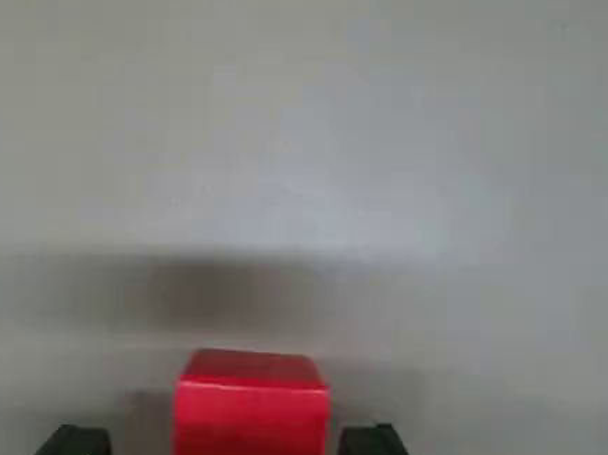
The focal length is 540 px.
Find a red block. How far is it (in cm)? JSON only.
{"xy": [251, 440], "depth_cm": 17.1}
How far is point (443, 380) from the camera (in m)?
0.218
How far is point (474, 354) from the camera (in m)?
0.218
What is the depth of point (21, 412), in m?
0.216
